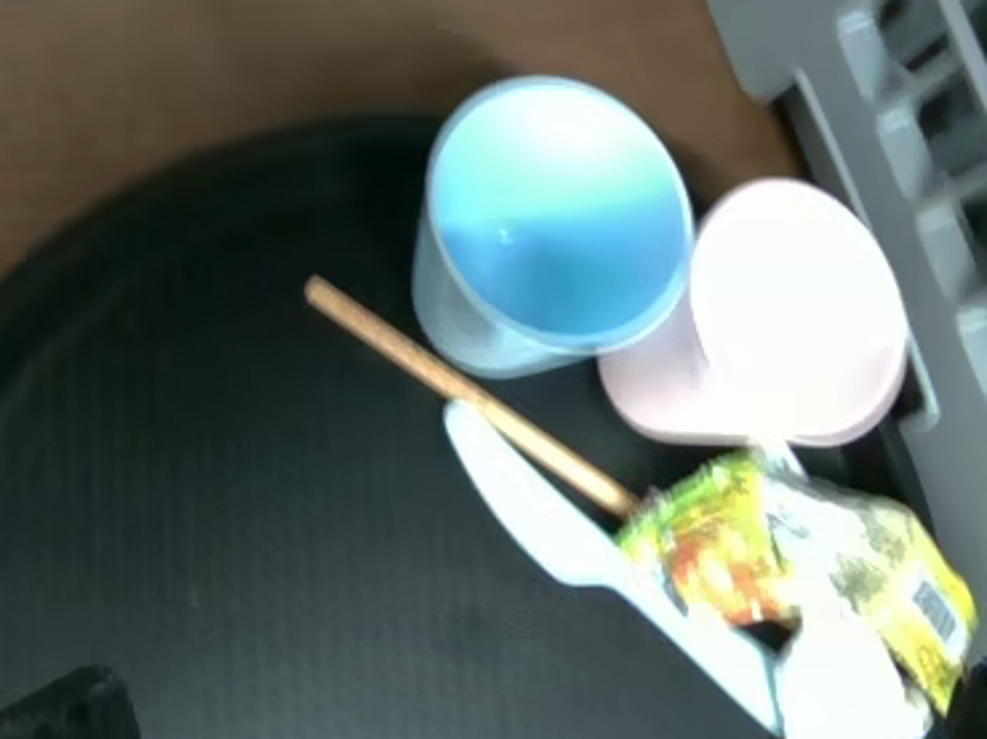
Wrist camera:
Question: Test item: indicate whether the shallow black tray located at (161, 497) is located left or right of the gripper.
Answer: left

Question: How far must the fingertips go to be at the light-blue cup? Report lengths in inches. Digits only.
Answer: 8

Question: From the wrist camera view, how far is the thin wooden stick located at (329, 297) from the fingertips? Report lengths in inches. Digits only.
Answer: 9

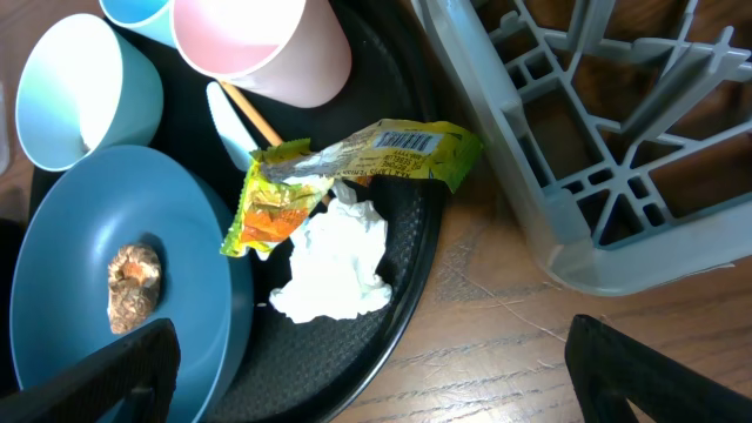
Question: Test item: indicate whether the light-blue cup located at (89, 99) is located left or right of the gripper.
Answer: left

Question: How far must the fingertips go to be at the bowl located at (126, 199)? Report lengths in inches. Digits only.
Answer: 11

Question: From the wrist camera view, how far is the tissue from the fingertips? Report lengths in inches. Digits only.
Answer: 5

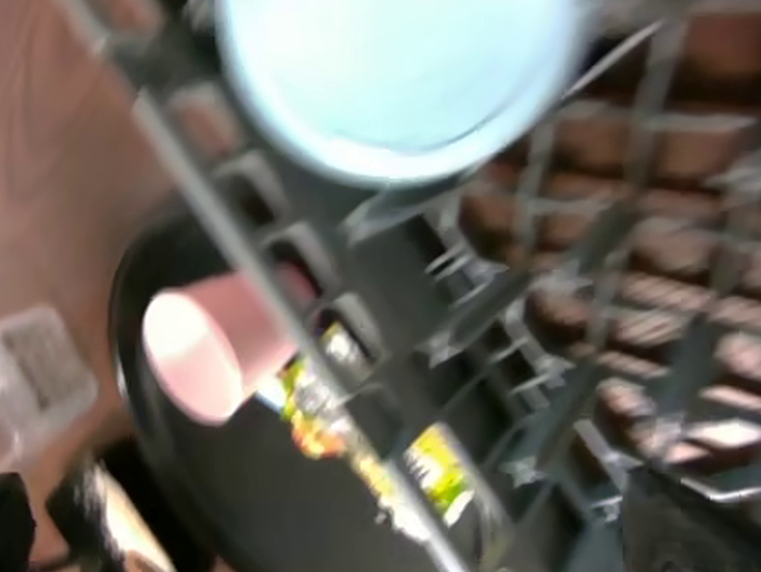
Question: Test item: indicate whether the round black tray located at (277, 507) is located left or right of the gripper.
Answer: left

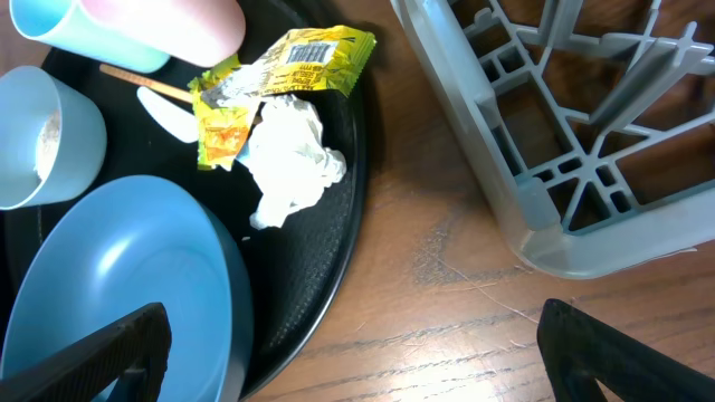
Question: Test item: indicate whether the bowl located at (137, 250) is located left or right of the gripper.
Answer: left

